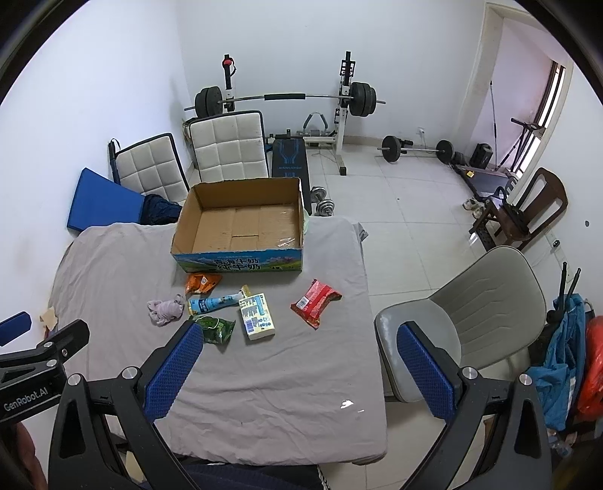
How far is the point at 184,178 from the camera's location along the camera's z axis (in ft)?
4.11

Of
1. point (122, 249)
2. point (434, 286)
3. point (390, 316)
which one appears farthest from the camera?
point (434, 286)

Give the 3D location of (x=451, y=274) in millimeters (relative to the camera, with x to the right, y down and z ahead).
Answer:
(1169, 154, 1518)

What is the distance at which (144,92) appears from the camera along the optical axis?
1.09m

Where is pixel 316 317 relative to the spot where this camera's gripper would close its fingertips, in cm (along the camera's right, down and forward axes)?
(4.2, 13.0, 47.0)

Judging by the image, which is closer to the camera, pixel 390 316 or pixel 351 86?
pixel 390 316

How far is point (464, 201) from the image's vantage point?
202.2cm

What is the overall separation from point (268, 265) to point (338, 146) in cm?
193.5

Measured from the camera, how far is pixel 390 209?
1.86 m

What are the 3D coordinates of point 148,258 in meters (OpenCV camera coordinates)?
(-0.522, 0.014, 0.677)

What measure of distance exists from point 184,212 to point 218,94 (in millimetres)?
1640

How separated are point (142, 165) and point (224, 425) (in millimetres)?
1361

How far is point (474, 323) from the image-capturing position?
735mm

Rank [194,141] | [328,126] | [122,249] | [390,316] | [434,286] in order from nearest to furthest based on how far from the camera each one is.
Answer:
[122,249] → [390,316] → [194,141] → [434,286] → [328,126]

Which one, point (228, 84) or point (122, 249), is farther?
point (228, 84)

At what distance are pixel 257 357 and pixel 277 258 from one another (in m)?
0.27

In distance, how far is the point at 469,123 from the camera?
1895 millimetres

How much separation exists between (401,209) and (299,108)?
1394 millimetres

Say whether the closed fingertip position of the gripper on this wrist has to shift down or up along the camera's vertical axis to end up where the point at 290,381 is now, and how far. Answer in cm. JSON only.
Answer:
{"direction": "down", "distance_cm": 27.1}

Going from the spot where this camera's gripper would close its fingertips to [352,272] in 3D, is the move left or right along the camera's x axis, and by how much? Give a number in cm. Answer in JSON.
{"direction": "right", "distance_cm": 15.5}

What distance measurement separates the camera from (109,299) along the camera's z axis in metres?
0.58

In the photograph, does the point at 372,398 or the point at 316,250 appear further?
the point at 316,250

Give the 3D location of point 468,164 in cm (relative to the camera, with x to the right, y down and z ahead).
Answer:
(223.5, -119.3, 231.8)

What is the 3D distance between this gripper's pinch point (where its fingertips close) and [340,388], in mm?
482

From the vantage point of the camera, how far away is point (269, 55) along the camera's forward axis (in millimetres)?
1502

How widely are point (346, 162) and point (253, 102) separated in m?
1.13

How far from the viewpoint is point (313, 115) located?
2063 millimetres
